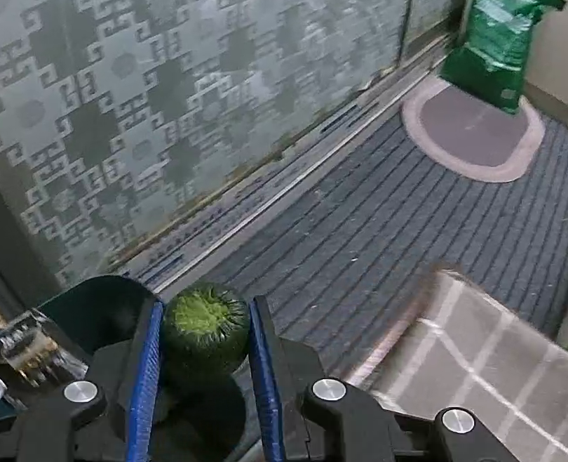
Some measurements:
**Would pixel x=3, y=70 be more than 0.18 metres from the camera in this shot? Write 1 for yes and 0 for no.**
1

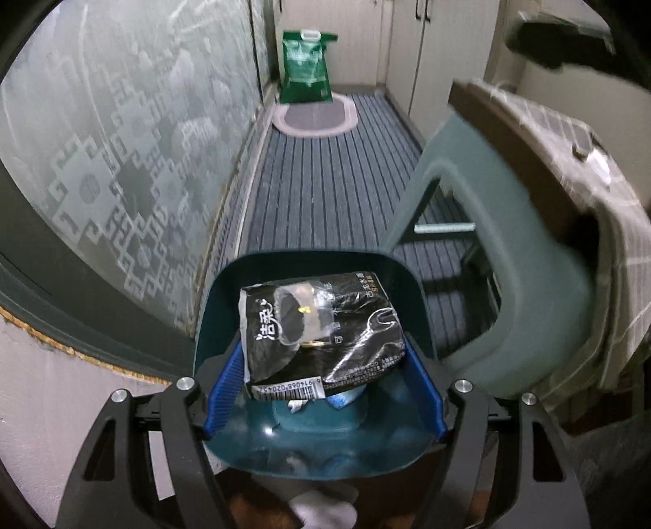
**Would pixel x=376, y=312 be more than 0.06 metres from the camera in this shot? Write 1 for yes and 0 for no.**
1

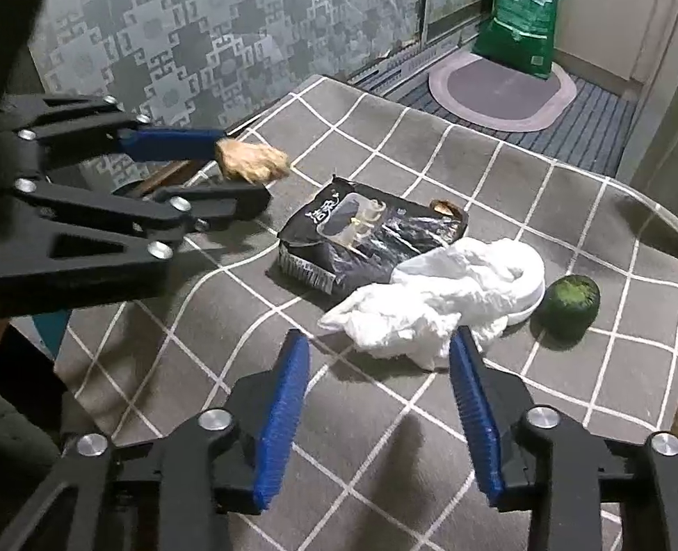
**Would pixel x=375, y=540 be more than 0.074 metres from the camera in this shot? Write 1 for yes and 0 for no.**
1

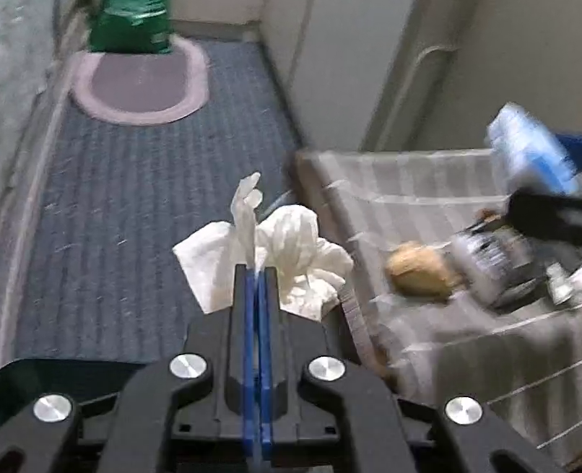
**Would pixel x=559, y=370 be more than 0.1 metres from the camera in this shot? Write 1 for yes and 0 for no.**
1

